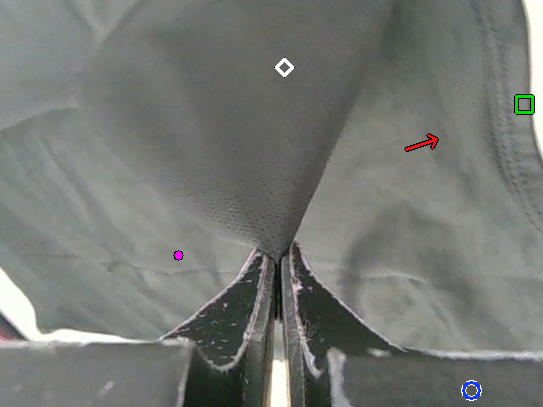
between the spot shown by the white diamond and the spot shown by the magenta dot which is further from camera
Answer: The spot shown by the magenta dot
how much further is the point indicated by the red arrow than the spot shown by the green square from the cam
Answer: Roughly 0.027 metres
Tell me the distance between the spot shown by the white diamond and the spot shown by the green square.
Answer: Roughly 0.090 metres
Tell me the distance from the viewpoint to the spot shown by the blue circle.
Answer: Roughly 0.032 metres
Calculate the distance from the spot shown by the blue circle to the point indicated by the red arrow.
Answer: Roughly 0.180 metres
